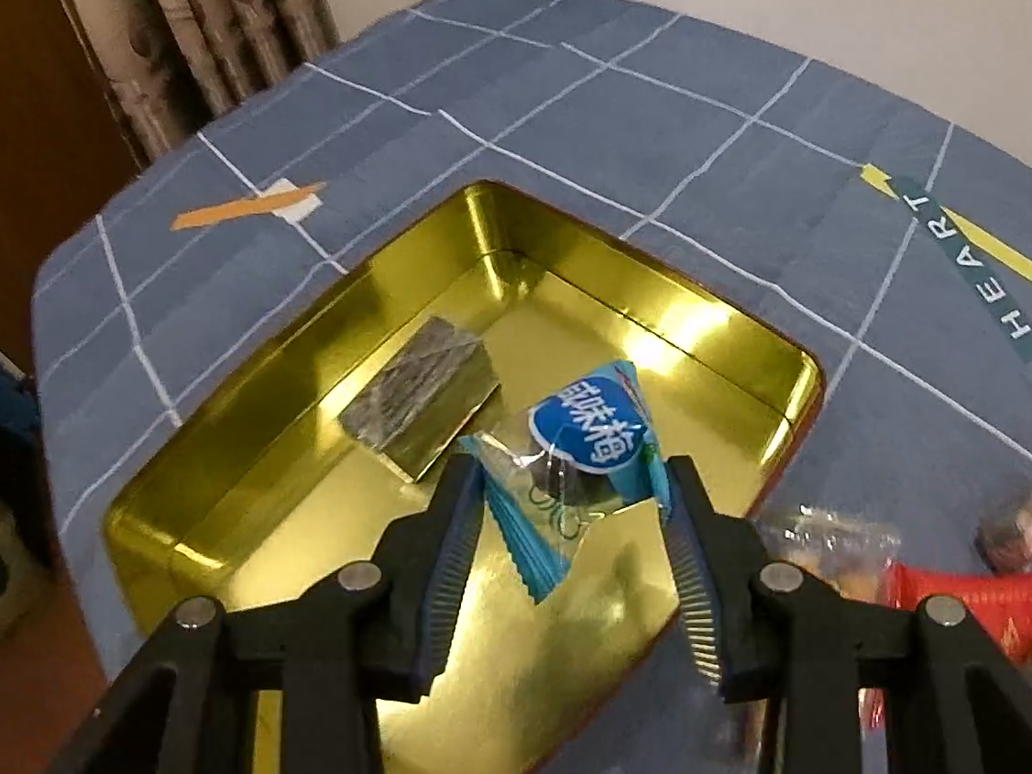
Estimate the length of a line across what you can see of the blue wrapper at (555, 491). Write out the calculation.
Physical size ≈ 3.7 cm
Edges: (497, 521), (655, 440)
Apparent size = √((655 - 497)² + (521 - 440)²) = 178 px
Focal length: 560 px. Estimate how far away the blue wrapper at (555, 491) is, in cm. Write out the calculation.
Distance = focal length · physical size / apparent size = 560 · 3.7 / 178 = 11.6 cm
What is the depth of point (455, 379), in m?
0.205
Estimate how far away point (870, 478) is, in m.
0.198
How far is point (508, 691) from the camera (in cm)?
16.4
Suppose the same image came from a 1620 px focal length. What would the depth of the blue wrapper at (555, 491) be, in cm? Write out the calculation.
Distance = focal length · physical size / apparent size = 1620 · 3.7 / 178 = 33.7 cm
